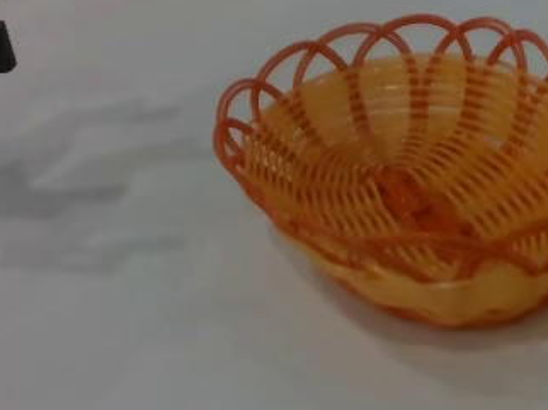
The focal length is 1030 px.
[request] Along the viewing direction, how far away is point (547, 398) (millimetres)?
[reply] Around 282 millimetres
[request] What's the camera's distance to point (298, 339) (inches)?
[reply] Around 13.1 inches
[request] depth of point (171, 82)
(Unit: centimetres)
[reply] Around 53.3 centimetres
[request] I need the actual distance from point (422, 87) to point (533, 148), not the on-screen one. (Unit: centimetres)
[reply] Around 5.1 centimetres
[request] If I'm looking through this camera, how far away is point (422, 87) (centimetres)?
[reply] Around 37.6 centimetres
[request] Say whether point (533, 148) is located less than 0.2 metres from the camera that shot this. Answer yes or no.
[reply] No
